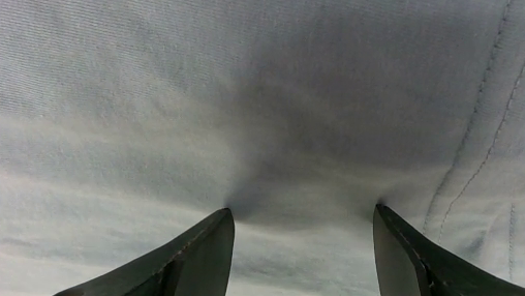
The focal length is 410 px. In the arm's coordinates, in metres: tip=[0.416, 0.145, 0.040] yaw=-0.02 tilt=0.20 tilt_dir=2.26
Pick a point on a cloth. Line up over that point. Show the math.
Cloth: pixel (424, 74)
Going straight down, the gripper lands at: (304, 208)
Gap right in the picture ~ 0.034 m
Gap up in the picture ~ 0.059 m
Picture right, in the arm's axes = (cos(yaw), sin(yaw)) = (cos(-0.02), sin(-0.02)) = (1.000, -0.020)
Picture up, in the arm's axes = (-sin(yaw), cos(yaw)) = (0.020, 1.000)
Move = gap right * picture right + gap up * picture up = 0.034 * (1.000, -0.020) + 0.059 * (0.020, 1.000) = (0.035, 0.058) m
Target = tip + move = (0.416, 0.145) + (0.035, 0.058) = (0.451, 0.203) m
Distance to move = sqrt(0.035**2 + 0.058**2) = 0.068 m
Lined up before the move (within 0.02 m)? 0.068 >= 0.02, so no
